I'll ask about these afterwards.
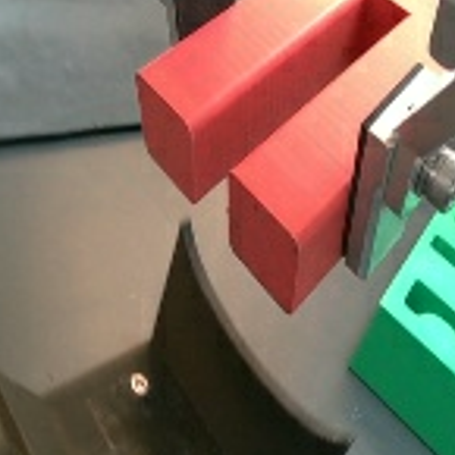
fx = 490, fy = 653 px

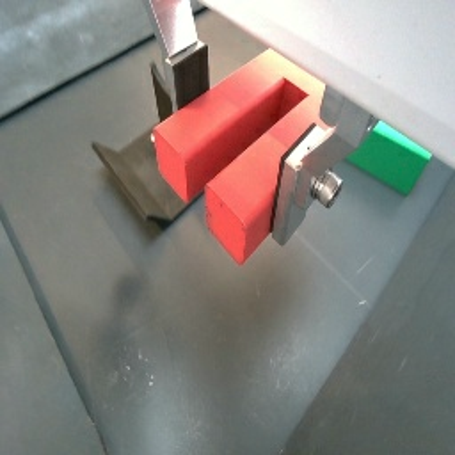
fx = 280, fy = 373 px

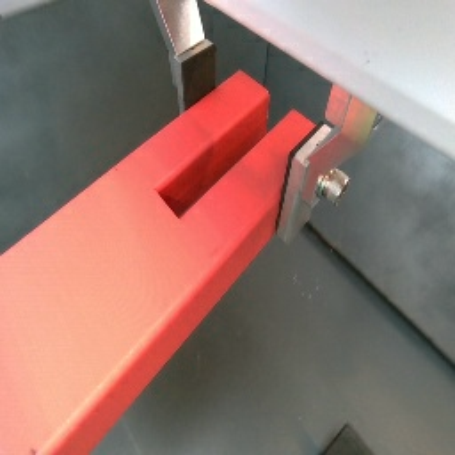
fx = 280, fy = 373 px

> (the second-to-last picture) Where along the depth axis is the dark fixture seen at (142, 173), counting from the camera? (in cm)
35.9 cm.
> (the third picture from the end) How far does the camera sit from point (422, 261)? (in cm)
It's about 38.1 cm away.
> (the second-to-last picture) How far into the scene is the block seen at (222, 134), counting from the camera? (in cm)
About 14.1 cm.
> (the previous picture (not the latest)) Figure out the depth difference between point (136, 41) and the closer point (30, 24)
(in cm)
Something like 7.2 cm.
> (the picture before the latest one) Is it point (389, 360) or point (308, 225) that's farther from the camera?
Point (308, 225) sits farther back.
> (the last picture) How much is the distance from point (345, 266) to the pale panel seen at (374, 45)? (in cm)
I get 28.7 cm.
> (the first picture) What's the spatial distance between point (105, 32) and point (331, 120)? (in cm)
Straight line: 35.1 cm.
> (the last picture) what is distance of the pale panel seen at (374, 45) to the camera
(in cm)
I'd estimate 5.9 cm.
